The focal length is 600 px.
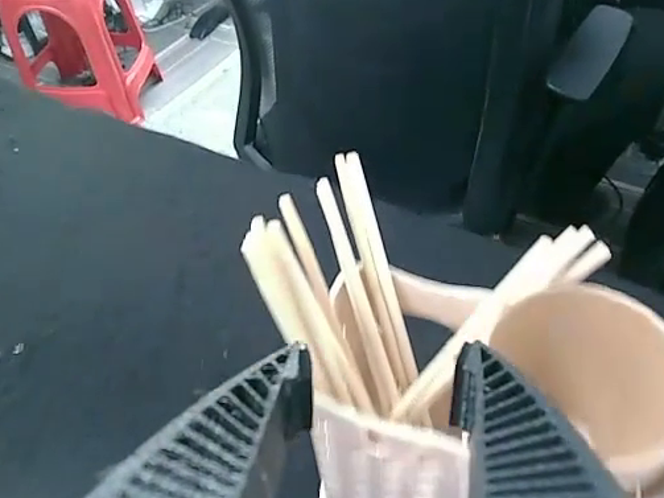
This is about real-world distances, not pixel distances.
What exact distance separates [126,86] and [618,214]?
1224 mm

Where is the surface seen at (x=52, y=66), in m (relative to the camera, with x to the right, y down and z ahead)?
(-0.798, -0.520, 1.744)

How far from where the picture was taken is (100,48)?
1.48 m

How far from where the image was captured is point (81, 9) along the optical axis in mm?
1421

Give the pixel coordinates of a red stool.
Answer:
(65, 20)

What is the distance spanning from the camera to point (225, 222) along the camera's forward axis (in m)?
0.49

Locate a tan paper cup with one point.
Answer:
(609,392)

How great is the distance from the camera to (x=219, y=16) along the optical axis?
1.90 metres

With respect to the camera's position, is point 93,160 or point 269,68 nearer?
point 93,160

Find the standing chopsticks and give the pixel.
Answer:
(362,271)

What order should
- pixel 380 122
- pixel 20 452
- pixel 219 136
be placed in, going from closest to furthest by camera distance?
pixel 20 452 < pixel 380 122 < pixel 219 136

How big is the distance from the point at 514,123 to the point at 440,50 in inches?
4.63

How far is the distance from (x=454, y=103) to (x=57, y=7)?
1.15 m

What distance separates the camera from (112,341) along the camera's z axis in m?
0.43

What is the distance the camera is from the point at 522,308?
257 millimetres

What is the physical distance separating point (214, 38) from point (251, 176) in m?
1.49

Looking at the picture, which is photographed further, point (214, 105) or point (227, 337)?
point (214, 105)

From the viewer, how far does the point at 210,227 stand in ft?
1.61

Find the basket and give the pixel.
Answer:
[391, 489]

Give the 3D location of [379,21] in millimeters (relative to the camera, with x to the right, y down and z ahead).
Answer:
(51, -244, 644)

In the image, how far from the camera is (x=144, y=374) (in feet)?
1.35
